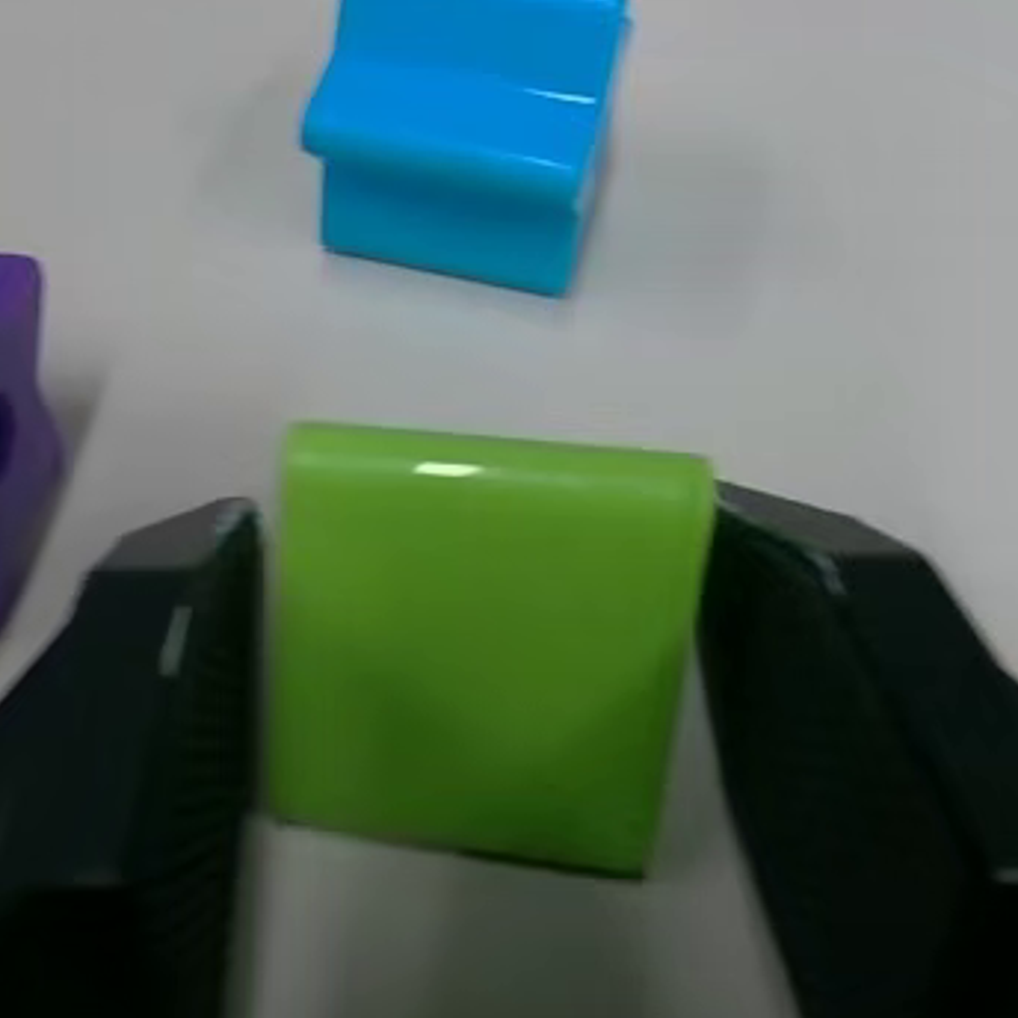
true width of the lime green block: 0.029 m.
